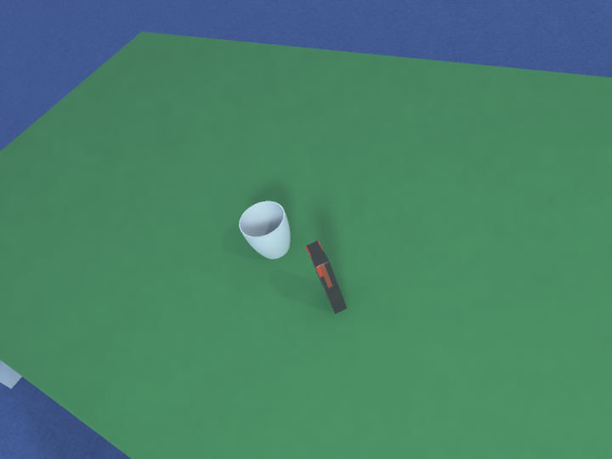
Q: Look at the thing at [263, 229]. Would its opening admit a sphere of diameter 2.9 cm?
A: yes
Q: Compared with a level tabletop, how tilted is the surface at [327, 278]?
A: 90°
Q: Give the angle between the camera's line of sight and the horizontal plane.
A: 47°
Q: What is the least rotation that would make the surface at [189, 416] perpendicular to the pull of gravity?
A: 0°
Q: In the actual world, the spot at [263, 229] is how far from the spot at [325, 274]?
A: 13.5 cm
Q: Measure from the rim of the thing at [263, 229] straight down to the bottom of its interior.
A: 3.8 cm
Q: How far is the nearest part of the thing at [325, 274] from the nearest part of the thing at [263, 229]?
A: 5.9 cm
